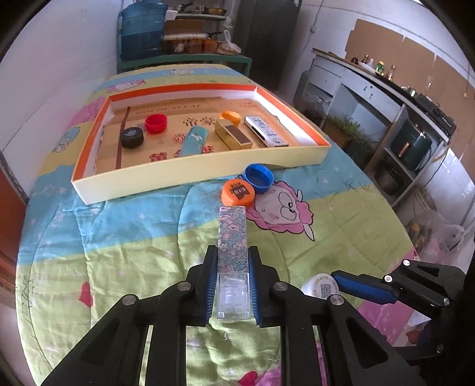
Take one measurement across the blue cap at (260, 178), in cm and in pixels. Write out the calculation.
Physical size ≈ 3.1 cm
Edges: (247, 166), (269, 187)
Size in the image = √((269 - 247)² + (187 - 166)²) = 30 px
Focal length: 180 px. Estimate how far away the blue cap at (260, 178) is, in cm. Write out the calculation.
Depth = focal length · physical size / size in the image = 180 · 3.1 / 30 = 18.6 cm
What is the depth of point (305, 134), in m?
0.25
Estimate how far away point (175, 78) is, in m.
0.41
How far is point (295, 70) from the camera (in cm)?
177.2
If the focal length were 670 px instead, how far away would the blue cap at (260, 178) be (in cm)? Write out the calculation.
Depth = focal length · physical size / size in the image = 670 · 3.1 / 30 = 69.2 cm
